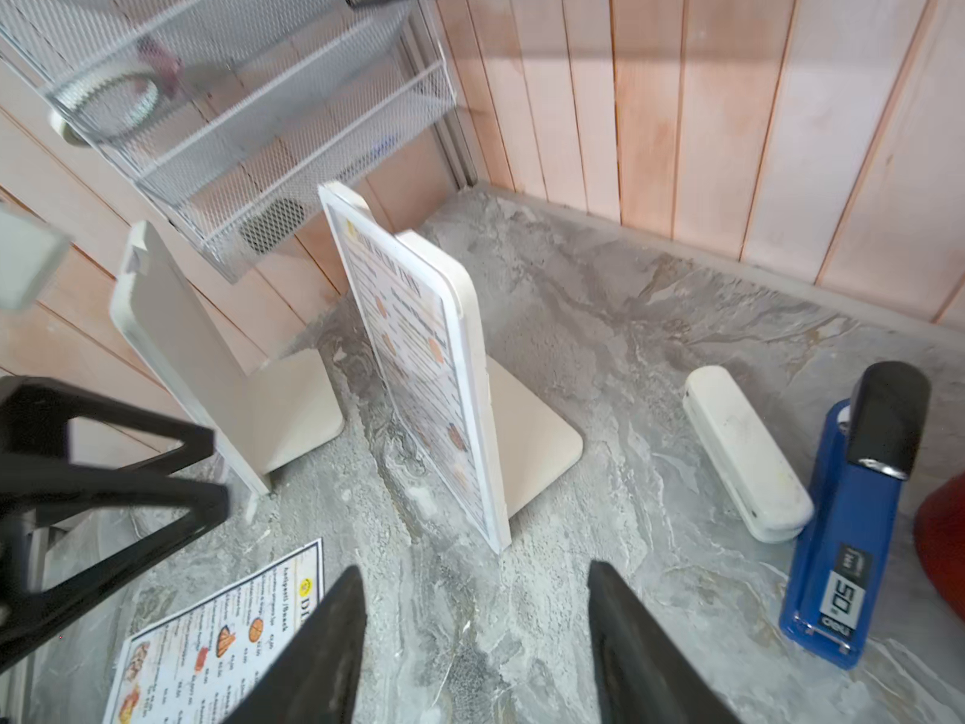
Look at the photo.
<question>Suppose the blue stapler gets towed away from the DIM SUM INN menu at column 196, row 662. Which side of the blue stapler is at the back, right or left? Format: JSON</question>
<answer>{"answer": "left"}</answer>
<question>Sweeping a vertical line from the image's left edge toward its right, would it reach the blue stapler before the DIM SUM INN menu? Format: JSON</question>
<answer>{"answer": "no"}</answer>
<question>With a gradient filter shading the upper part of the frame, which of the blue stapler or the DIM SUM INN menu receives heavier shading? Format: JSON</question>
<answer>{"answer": "the blue stapler"}</answer>
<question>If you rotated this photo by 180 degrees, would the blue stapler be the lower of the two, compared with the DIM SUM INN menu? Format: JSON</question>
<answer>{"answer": "yes"}</answer>
